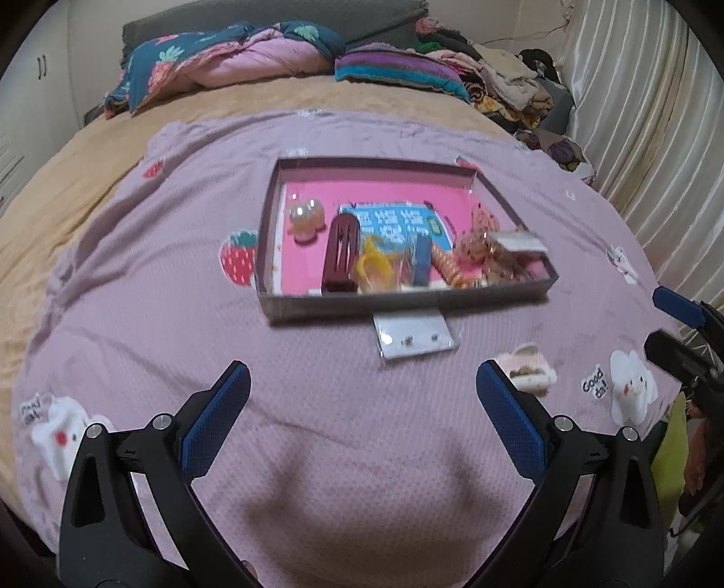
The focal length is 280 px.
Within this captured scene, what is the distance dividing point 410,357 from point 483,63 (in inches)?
76.73

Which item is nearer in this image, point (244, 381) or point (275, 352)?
point (244, 381)

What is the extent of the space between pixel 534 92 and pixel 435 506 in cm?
204.7

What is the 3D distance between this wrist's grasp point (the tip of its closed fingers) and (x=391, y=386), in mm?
82

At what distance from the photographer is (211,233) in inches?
10.56

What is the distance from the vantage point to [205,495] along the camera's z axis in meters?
0.127

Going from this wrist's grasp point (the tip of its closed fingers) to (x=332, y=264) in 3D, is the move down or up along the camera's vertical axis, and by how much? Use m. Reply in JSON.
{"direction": "up", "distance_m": 0.057}

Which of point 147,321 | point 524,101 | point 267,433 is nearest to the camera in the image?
point 267,433

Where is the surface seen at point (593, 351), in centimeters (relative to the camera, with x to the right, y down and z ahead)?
(27.0, 7.3, 23.5)

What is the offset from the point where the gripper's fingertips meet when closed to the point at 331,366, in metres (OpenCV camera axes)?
(-0.022, 0.023, 0.072)

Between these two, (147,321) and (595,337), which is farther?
(595,337)

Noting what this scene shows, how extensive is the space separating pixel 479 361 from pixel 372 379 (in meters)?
0.095

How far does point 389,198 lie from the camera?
353 millimetres

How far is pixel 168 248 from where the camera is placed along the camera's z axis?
0.248m

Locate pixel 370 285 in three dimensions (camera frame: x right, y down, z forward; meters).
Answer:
(0.008, -0.003, 0.238)

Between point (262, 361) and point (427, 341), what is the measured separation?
0.430 ft

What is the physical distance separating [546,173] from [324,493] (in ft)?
2.438

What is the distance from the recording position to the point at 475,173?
1.270ft

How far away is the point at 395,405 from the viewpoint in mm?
191

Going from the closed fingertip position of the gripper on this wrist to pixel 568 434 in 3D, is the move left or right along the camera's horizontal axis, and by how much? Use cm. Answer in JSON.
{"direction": "right", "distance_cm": 6.0}

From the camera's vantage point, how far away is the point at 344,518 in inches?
5.34

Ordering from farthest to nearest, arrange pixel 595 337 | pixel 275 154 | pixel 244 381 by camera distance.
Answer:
pixel 275 154, pixel 595 337, pixel 244 381

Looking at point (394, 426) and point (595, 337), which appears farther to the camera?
point (595, 337)

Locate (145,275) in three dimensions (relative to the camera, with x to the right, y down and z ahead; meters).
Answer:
(-0.226, -0.014, 0.228)

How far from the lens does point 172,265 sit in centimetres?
23.8

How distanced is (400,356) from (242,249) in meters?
0.186

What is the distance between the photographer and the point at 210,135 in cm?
40.9
